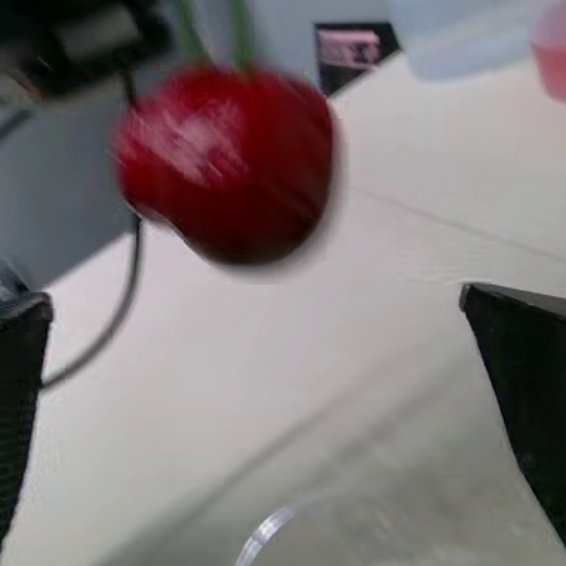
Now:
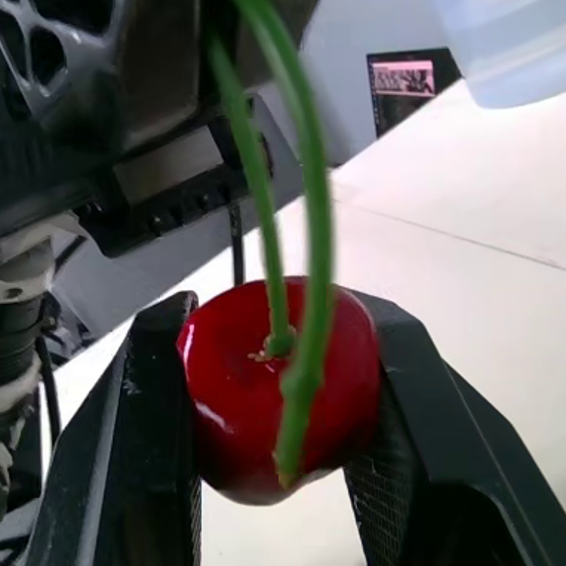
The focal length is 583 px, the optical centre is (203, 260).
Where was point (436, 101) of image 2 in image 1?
[375, 71]
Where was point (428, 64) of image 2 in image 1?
[372, 36]
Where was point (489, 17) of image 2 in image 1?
out of view
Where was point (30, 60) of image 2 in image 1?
on the gripper
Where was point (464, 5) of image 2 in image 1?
out of view
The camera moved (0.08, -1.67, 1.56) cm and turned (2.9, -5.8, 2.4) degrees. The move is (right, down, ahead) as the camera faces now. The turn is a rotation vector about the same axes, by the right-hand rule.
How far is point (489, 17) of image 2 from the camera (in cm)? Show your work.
Match in image 1: out of view, so can't triangulate
Estimated depth ≈ 56.6 cm
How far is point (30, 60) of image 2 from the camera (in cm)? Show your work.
Match in image 1: it moves with the camera, so can't triangulate
Estimated depth ≈ 7.4 cm
